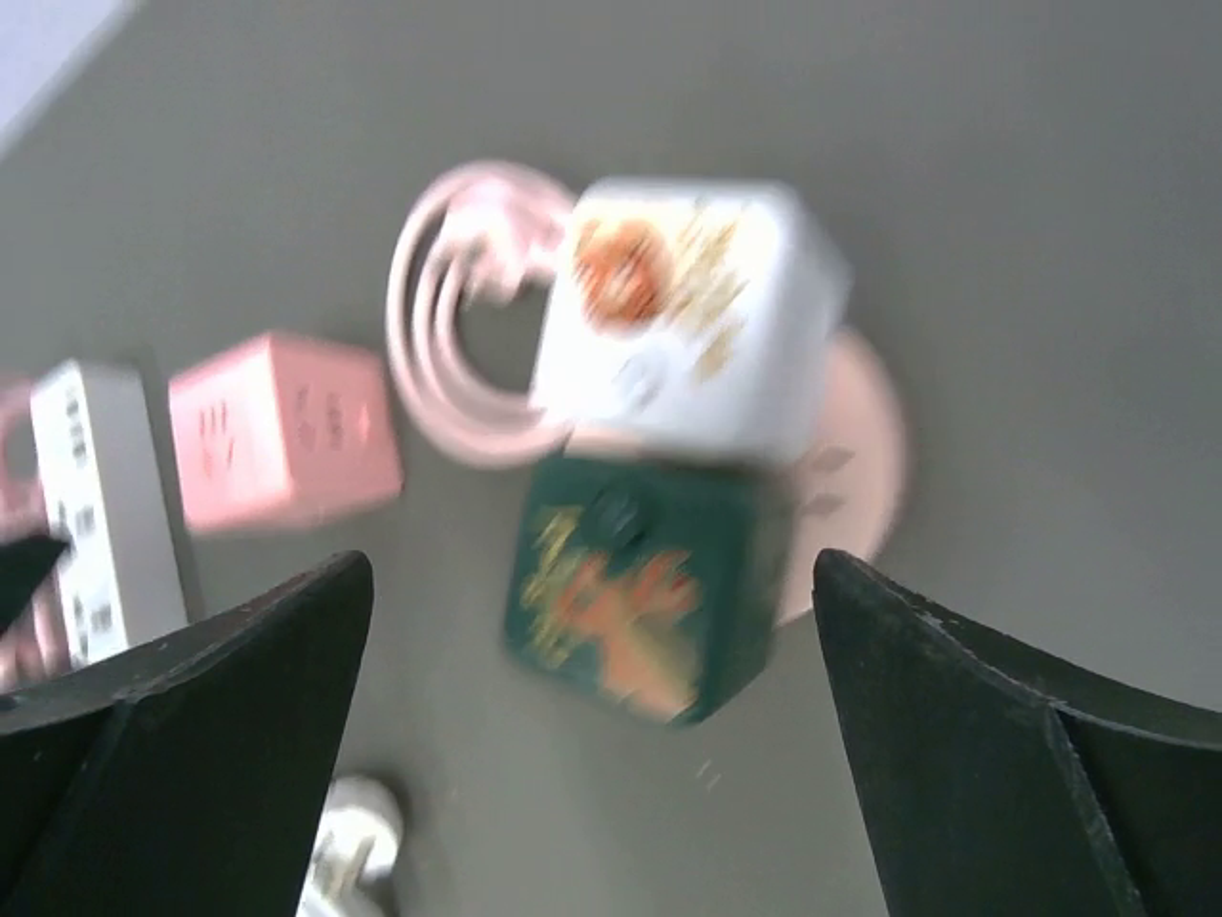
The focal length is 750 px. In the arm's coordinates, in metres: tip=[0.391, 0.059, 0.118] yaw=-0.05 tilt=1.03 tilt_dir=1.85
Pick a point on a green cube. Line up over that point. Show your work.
Green cube: at (652, 564)
Going straight down, the gripper lands at: (636, 561)
Error right in the picture ≈ 0.004 m
Error up in the picture ≈ -0.001 m
Picture right, in the arm's axes = (cos(yaw), sin(yaw)) = (cos(-0.05), sin(-0.05)) = (0.999, -0.050)
Picture up, in the arm's axes = (-sin(yaw), cos(yaw)) = (0.050, 0.999)
Move = error right × picture right + error up × picture up = 0.004 × (0.999, -0.050) + (-0.001) × (0.050, 0.999) = (0.004, -0.001) m
New position = tip + move = (0.391, 0.059) + (0.004, -0.001) = (0.395, 0.058) m
Distance to move = √(0.004² + (-0.001)²) = 0.004 m
Already lined up (within 0.02 m)? 0.004 < 0.02, so yes
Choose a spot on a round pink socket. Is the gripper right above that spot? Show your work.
Round pink socket: at (850, 476)
Going straight down, the gripper lands at: (636, 561)
Error right in the picture ≈ 0.035 m
Error up in the picture ≈ 0.022 m
Picture right, in the arm's axes = (cos(yaw), sin(yaw)) = (cos(-0.05), sin(-0.05)) = (0.999, -0.050)
Picture up, in the arm's axes = (-sin(yaw), cos(yaw)) = (0.050, 0.999)
Move = error right × picture right + error up × picture up = 0.035 × (0.999, -0.050) + 0.022 × (0.050, 0.999) = (0.036, 0.020) m
New position = tip + move = (0.391, 0.059) + (0.036, 0.020) = (0.427, 0.079) m
Distance to move = √(0.036² + 0.020²) = 0.041 m
Lined up (within 0.02 m)? 0.041 ≥ 0.02, so no
